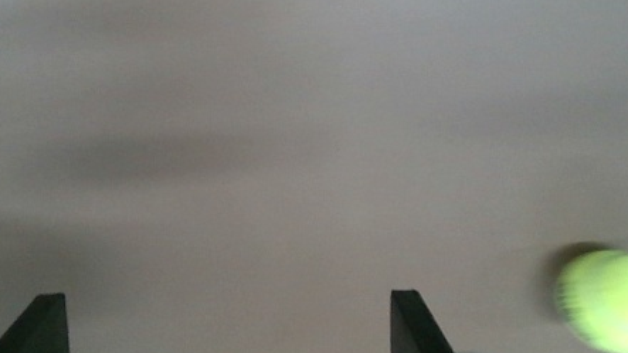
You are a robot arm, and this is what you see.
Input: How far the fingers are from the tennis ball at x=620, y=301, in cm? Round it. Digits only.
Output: 32
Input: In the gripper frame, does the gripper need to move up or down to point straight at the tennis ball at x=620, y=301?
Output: down
